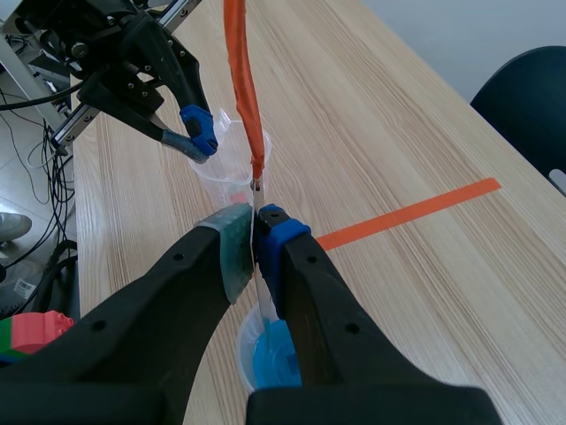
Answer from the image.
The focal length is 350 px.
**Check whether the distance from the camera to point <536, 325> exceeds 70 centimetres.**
No.

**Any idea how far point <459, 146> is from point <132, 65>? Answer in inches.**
Approx. 17.1 inches.

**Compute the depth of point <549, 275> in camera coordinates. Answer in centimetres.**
Approx. 38.2 centimetres.

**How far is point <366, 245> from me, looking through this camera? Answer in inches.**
Approx. 16.2 inches.

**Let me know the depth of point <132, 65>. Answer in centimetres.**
Approx. 23.6 centimetres.

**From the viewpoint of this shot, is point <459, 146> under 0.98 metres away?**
Yes.

